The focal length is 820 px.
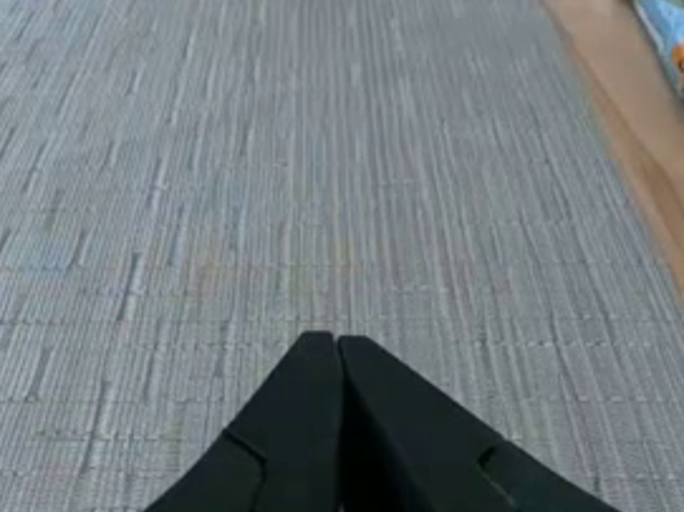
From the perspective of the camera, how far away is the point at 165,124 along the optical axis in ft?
1.102

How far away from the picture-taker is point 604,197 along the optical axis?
11.77 inches

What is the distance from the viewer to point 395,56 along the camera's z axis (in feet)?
1.236

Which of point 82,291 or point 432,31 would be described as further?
point 432,31

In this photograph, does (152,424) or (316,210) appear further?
(316,210)

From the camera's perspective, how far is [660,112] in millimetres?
346

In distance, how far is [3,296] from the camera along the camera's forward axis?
0.856 ft

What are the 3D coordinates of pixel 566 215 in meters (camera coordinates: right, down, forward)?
(0.077, -0.014, 0.292)

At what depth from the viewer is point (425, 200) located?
29.7 centimetres

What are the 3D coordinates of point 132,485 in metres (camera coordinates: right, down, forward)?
(-0.055, 0.060, 0.210)

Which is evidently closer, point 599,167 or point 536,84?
point 599,167

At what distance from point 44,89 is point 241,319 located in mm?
173

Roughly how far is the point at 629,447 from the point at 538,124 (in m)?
0.154

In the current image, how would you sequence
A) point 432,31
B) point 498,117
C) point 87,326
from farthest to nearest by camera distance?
point 432,31 > point 498,117 > point 87,326

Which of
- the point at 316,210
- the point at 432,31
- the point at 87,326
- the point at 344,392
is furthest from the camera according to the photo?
the point at 432,31

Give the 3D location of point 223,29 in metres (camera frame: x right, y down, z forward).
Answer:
(-0.060, -0.113, 0.400)

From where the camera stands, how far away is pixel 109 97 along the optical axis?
353 mm

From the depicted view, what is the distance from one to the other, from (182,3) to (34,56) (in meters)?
0.086

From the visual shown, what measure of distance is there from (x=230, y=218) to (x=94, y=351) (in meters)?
0.072

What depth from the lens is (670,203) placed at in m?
0.297

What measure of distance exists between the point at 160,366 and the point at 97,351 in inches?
0.83

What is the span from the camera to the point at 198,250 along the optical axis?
0.909ft

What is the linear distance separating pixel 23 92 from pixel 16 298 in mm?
134
